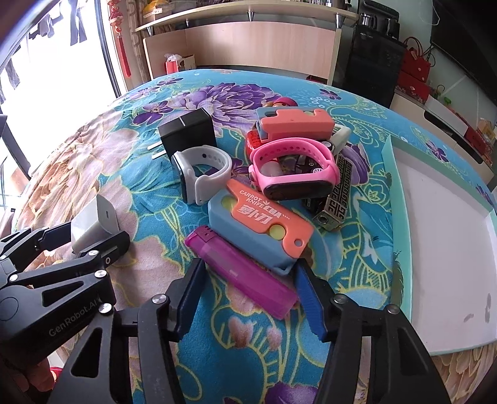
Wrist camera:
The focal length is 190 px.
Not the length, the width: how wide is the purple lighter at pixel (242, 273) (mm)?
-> 20 millimeters
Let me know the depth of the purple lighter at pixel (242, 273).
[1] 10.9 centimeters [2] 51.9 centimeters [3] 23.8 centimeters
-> 1
